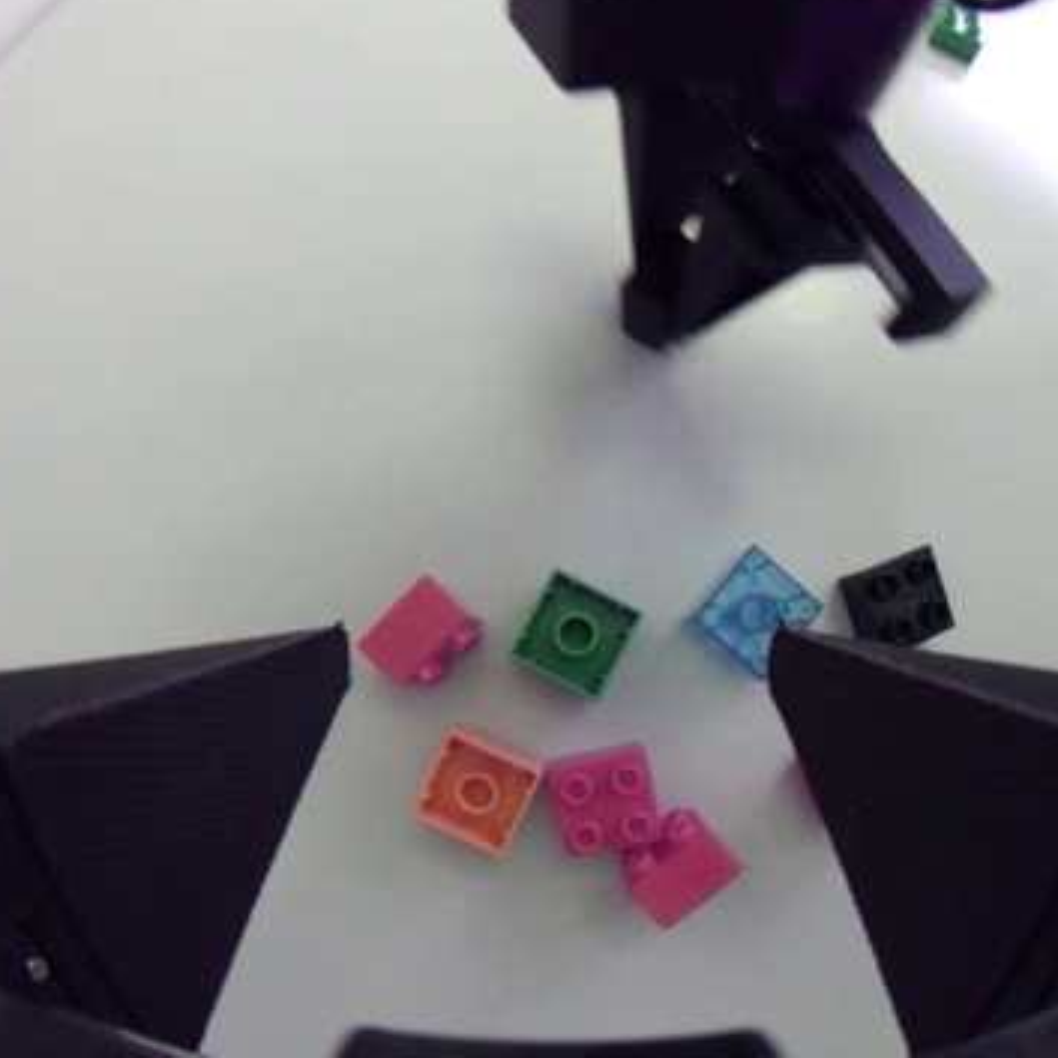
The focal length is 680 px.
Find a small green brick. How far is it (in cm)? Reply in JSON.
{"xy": [573, 636], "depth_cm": 21.0}
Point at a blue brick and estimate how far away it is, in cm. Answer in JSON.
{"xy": [759, 603], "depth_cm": 20.5}
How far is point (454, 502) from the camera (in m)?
0.238
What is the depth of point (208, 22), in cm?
32.4
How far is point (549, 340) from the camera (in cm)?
25.3
